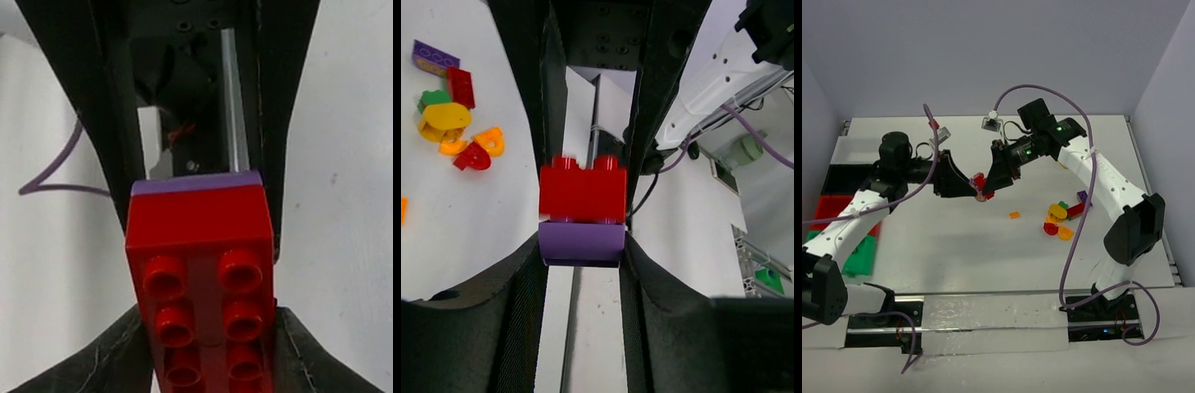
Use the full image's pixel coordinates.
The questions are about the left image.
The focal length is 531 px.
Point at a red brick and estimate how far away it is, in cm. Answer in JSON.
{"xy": [201, 296], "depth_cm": 12.2}
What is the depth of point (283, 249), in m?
0.471
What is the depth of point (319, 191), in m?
0.455
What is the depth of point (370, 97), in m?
0.437
